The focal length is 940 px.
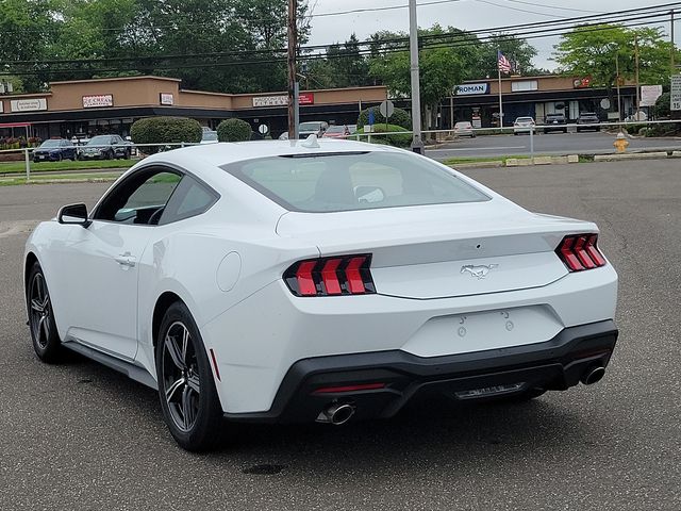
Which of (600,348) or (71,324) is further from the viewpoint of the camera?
(71,324)

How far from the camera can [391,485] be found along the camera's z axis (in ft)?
13.1

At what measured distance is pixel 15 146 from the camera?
58688 mm

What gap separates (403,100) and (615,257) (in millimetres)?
66706

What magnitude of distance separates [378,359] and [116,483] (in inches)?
51.5

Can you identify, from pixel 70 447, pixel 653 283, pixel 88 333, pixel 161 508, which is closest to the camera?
pixel 161 508

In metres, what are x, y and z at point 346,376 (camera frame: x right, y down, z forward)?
(0.02, 0.49, 3.83)

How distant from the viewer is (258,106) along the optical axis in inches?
3054

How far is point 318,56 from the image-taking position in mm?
60188

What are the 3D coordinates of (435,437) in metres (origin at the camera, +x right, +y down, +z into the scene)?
(0.47, 0.89, 4.65)

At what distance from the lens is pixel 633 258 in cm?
1063

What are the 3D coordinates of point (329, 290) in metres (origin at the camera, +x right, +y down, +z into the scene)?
(-0.05, 0.14, 3.85)

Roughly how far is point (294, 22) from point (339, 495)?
34322mm

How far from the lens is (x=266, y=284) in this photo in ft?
12.8

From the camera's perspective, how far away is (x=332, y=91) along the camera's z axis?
251 feet

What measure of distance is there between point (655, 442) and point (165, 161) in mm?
2963

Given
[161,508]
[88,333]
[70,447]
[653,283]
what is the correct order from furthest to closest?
[653,283], [88,333], [70,447], [161,508]

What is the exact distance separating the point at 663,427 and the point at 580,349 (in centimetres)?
86

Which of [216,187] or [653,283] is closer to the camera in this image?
[216,187]

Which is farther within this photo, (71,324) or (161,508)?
(71,324)

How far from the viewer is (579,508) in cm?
371

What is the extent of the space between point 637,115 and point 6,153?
45492 millimetres

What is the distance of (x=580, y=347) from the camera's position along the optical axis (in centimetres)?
418
